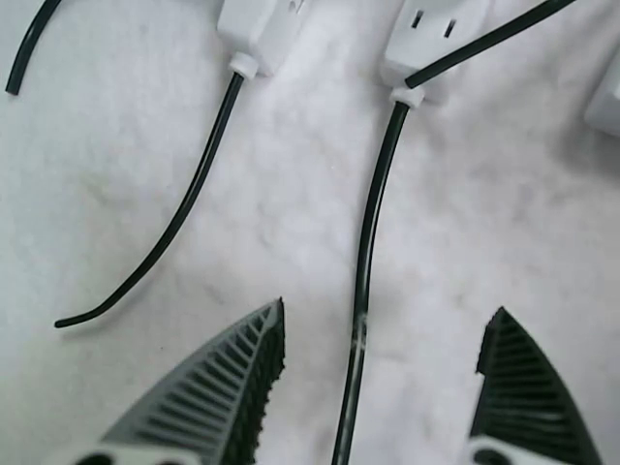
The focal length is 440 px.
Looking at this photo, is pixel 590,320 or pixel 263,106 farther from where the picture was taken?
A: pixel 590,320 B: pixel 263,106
B: pixel 263,106

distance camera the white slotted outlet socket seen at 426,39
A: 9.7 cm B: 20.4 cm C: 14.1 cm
C: 14.1 cm

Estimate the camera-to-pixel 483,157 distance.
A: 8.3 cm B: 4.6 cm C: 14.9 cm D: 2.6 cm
C: 14.9 cm

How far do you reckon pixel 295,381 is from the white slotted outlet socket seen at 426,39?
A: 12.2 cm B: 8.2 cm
A: 12.2 cm

